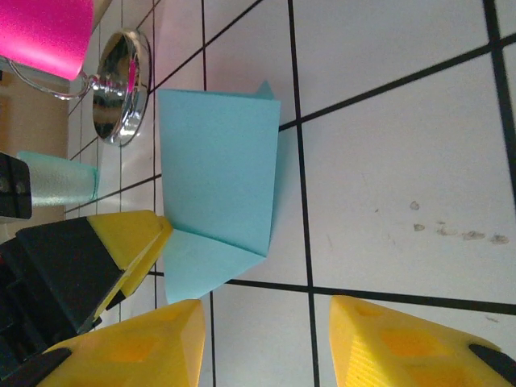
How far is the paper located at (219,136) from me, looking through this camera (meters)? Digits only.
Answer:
0.201
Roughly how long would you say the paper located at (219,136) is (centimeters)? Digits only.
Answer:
13.0
